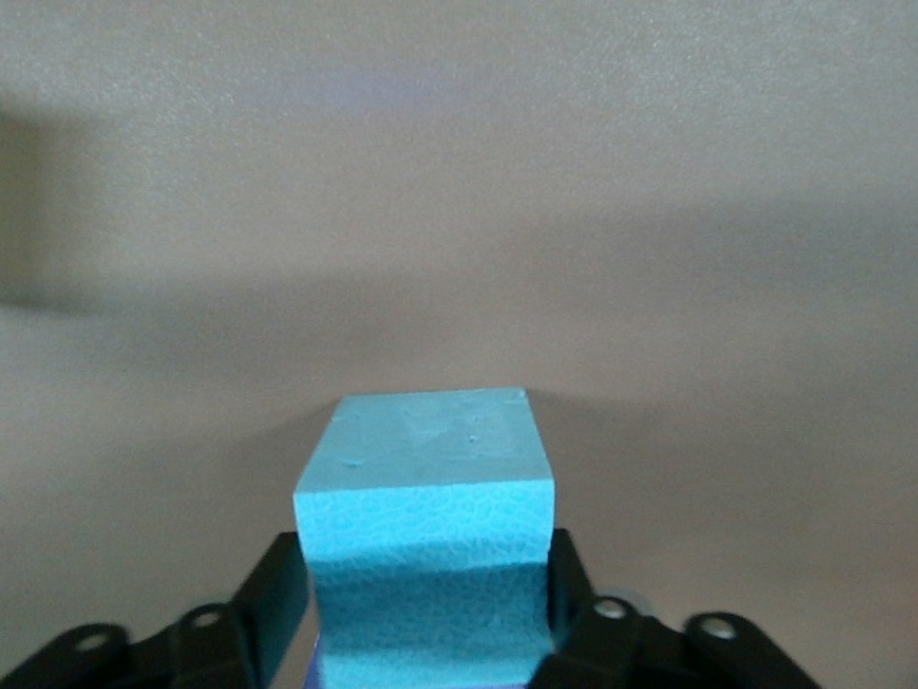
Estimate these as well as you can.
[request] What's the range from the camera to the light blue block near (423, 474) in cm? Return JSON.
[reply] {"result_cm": 13.1}
